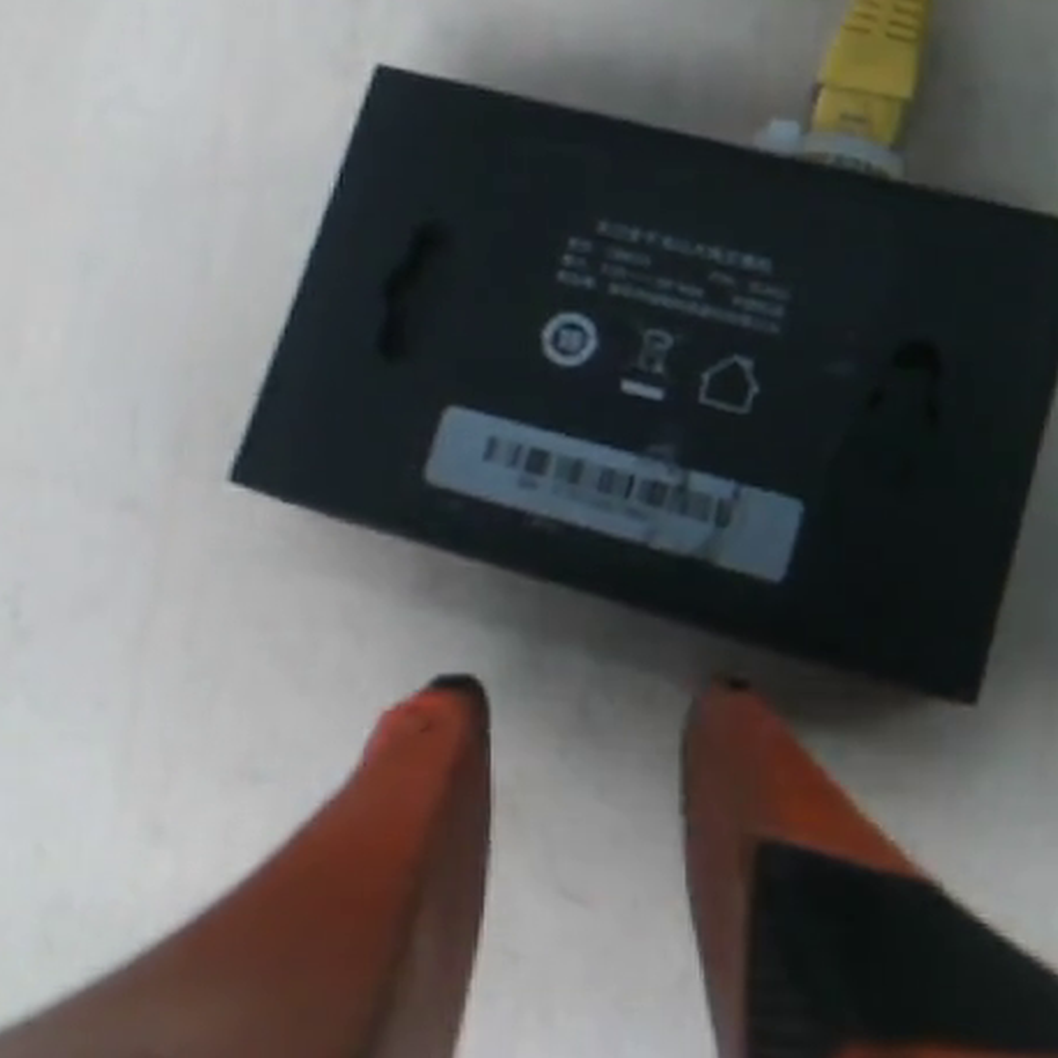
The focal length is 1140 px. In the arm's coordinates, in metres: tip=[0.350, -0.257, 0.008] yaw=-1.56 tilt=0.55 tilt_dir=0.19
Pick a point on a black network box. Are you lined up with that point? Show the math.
Black network box: pixel (728, 390)
Going straight down, the gripper lands at: (610, 748)
Offset right in the image ≈ 0.014 m
Offset up in the image ≈ 0.038 m
Image right, in the arm's axes = (cos(yaw), sin(yaw)) = (cos(-1.56), sin(-1.56)) = (0.011, -1.000)
Image up, in the arm's axes = (-sin(yaw), cos(yaw)) = (1.000, 0.011)
Move = offset right × image right + offset up × image up = 0.014 × (0.011, -1.000) + 0.038 × (1.000, 0.011) = (0.038, -0.014) m
Goal = tip + move = (0.350, -0.257) + (0.038, -0.014) = (0.388, -0.271) m
Distance to move = √(0.038² + (-0.014)²) = 0.040 m
Lined up (within 0.02 m)? 0.040 ≥ 0.02, so no
